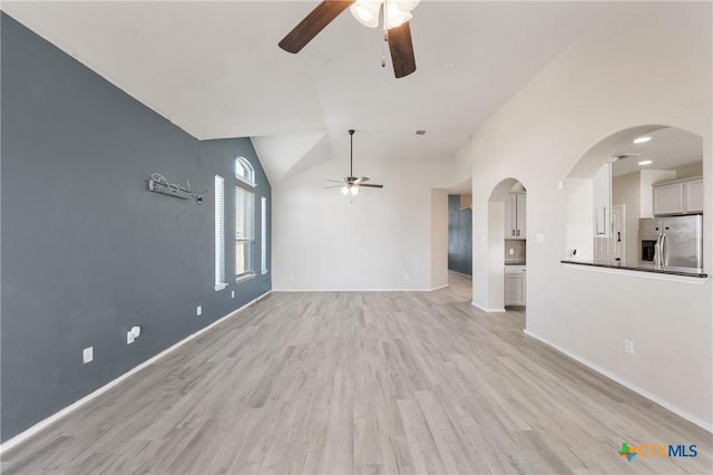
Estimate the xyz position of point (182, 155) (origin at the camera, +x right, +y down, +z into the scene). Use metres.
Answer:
(-2.22, -1.04, 3.62)

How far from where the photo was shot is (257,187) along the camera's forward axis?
20.7 ft

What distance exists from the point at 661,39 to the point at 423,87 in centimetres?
212

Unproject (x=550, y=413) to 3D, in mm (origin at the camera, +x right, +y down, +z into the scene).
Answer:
(1456, 1314, 2131)

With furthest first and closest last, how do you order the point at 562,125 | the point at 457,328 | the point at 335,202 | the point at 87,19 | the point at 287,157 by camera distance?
the point at 335,202, the point at 287,157, the point at 457,328, the point at 562,125, the point at 87,19

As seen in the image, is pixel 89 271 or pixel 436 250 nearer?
pixel 89 271

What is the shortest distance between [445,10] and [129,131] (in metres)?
3.12

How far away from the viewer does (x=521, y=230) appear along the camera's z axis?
5.61 m

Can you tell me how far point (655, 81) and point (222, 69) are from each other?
12.4ft

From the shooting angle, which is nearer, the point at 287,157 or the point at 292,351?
the point at 292,351

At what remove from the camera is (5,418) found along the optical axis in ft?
5.84

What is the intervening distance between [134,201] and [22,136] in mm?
1010

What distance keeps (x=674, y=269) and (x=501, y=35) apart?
254 cm

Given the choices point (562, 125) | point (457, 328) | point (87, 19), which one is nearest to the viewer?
point (87, 19)

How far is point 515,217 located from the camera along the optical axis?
5.61 meters

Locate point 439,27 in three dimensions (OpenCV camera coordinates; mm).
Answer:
(754, -1907, 2584)

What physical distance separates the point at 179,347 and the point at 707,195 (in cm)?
510

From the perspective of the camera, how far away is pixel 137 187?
2.89 m

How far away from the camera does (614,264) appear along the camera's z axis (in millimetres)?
2754

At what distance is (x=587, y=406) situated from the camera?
2217 mm

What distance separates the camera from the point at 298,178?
7.29m

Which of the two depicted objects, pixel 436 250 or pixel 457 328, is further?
pixel 436 250

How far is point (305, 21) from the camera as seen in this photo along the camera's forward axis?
5.14 feet
